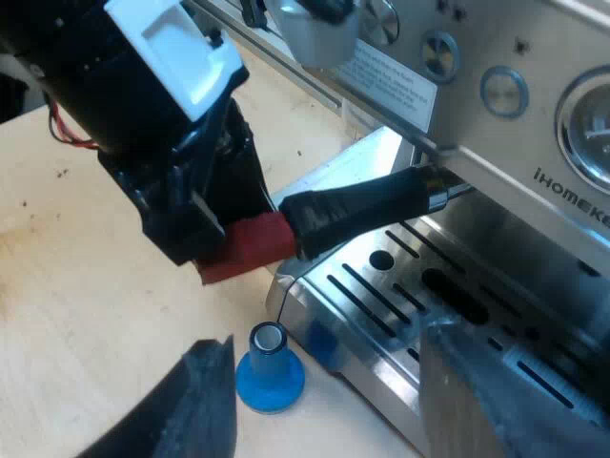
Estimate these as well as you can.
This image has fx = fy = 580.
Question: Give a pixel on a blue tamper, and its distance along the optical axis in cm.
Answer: (270, 368), 38.9 cm

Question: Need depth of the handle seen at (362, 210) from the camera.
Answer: About 28.1 cm.

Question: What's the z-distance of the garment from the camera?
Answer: No garment in view.

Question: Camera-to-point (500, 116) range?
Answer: About 22.1 cm.

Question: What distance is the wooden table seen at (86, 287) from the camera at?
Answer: About 47.9 cm.

